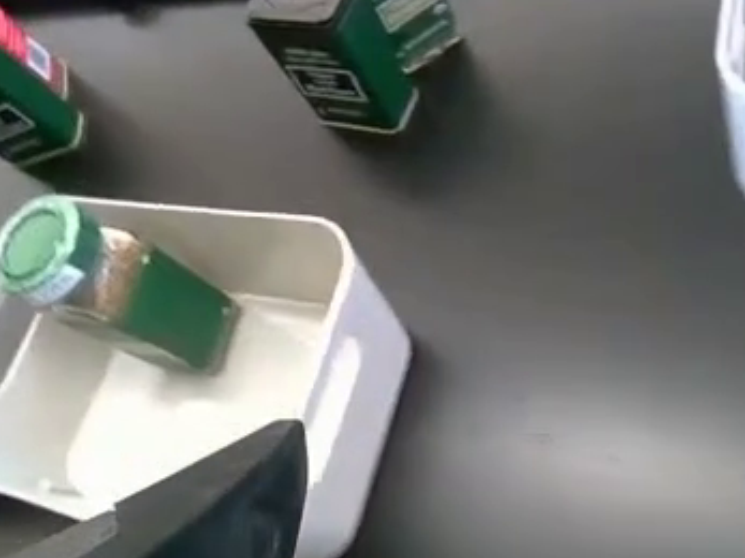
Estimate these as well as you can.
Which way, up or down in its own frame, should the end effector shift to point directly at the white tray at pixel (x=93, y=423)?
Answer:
down
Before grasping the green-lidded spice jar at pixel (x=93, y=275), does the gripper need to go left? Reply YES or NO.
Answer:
YES
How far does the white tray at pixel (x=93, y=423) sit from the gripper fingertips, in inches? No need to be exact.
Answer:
14 inches
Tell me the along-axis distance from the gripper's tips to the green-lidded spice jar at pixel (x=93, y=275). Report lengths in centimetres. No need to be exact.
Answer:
18 centimetres
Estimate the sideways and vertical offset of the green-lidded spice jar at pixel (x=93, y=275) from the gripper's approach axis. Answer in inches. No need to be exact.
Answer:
left: 7 inches, down: 1 inch
